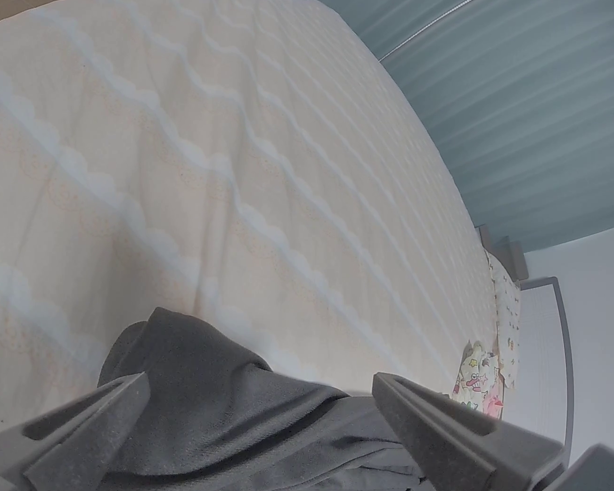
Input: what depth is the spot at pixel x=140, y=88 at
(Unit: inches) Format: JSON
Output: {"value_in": 5.7}
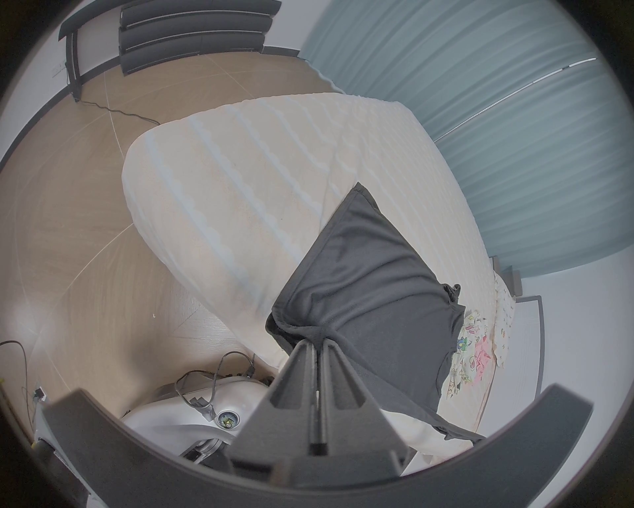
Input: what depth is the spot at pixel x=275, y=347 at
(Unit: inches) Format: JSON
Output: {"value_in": 8.4}
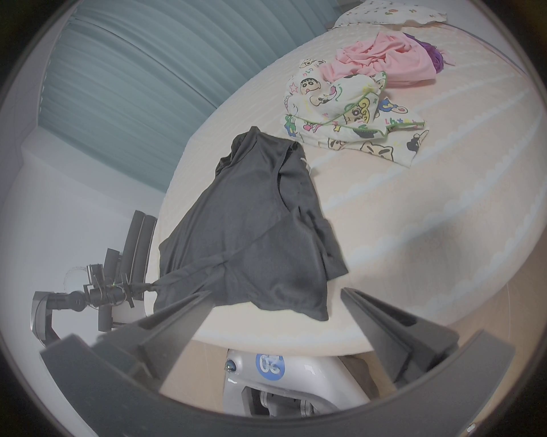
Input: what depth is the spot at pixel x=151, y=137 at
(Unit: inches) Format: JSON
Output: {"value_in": 52.1}
